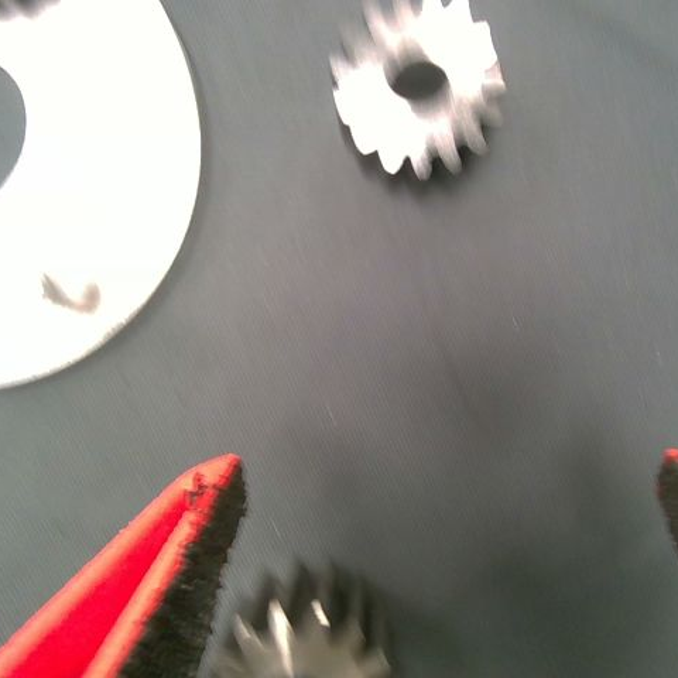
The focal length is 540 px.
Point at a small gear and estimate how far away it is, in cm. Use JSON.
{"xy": [394, 126], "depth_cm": 14.9}
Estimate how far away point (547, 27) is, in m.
0.161
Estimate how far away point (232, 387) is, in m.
0.166
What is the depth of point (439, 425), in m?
0.170
